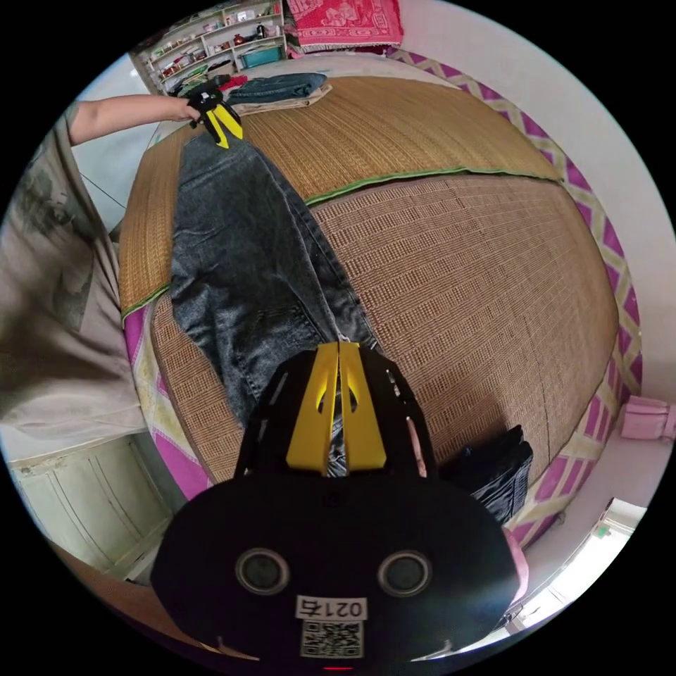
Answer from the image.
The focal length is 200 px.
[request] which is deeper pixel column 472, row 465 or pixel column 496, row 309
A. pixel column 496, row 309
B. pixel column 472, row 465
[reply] A
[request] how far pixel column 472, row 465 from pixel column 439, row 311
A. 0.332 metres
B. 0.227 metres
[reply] A
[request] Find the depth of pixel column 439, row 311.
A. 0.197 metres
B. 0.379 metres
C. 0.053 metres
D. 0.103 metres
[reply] B
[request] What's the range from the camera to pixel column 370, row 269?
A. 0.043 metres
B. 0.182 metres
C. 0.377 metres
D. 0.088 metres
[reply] C
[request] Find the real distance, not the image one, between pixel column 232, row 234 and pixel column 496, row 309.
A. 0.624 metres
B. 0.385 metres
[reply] A
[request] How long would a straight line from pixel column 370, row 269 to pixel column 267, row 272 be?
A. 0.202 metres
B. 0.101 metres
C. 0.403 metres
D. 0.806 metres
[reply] A
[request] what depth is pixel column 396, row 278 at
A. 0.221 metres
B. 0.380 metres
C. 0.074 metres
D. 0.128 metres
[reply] B
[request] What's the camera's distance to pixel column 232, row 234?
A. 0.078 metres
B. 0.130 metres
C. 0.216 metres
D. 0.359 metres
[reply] D
